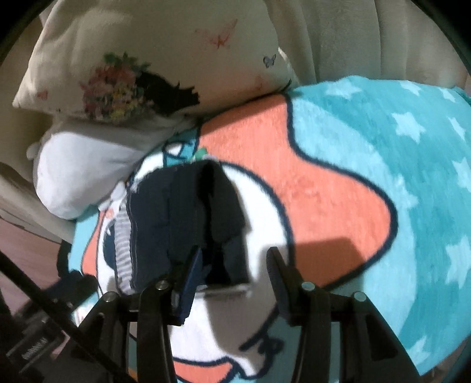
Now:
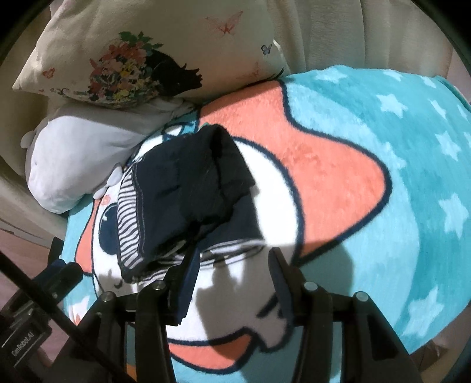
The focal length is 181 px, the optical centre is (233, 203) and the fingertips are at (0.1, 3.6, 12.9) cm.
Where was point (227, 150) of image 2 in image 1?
[219, 185]
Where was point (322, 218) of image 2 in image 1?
[314, 265]
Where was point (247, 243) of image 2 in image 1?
[232, 287]
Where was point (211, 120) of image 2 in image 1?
[210, 141]
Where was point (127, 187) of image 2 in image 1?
[123, 216]
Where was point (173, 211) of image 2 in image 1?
[163, 248]
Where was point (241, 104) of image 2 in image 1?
[242, 124]
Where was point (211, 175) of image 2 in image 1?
[200, 216]
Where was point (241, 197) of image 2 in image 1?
[231, 238]
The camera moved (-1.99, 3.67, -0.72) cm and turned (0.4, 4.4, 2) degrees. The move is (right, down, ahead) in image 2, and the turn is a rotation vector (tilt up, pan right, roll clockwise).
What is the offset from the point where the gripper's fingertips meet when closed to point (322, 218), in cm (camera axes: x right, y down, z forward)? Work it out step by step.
In image 1: (314, 265)
Lens distortion: too large to triangulate
Estimated depth ~ 14.7 cm
Right of the camera ~ 8.0 cm
Down from the camera ~ 1.4 cm
Offset = (right, down, depth) - fingertips = (8.0, 1.4, 14.7) - (0.1, 3.6, 12.9) = (7.9, -2.2, 1.8) cm
Between the fingers? no
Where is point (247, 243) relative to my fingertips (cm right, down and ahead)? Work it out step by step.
In image 1: (232, 287)
Lens distortion: too large to triangulate
Estimated depth ~ 14.0 cm
Right of the camera = (x - centre x) * depth / focal length = (247 - 233) * 14.0 / 181 = 1.1 cm
Down from the camera = (y - centre y) * depth / focal length = (243 - 203) * 14.0 / 181 = 3.1 cm
Offset = (right, down, depth) - fingertips = (1.1, 3.1, 14.0) - (0.1, 3.6, 12.9) = (1.0, -0.5, 1.1) cm
Between the fingers? maybe
